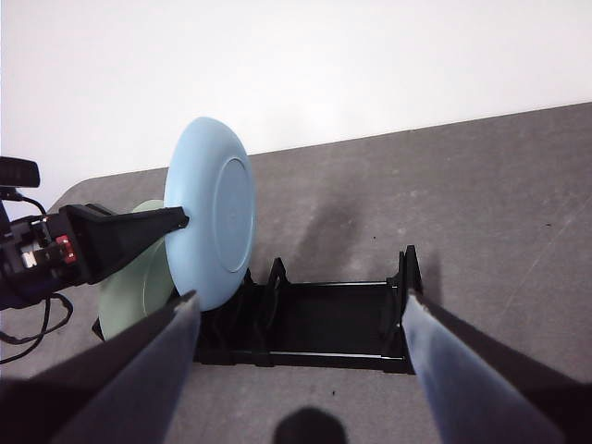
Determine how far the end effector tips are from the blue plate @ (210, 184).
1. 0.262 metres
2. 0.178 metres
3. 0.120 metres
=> 1
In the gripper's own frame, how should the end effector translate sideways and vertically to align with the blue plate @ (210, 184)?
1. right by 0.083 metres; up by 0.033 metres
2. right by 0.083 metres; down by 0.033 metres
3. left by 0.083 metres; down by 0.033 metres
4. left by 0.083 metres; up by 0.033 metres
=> 3
